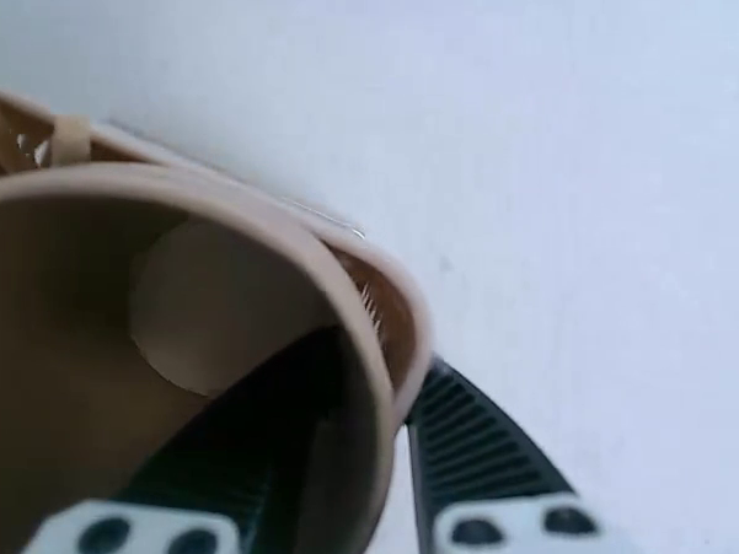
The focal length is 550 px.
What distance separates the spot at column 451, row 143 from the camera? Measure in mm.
Depth: 226 mm.
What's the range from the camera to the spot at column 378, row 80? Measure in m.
Looks like 0.223 m.
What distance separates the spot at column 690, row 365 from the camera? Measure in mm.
Looks like 238 mm.
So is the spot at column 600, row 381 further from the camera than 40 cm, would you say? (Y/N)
N
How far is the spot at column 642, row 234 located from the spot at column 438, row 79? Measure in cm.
~10.6 cm
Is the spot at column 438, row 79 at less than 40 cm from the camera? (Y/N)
Y
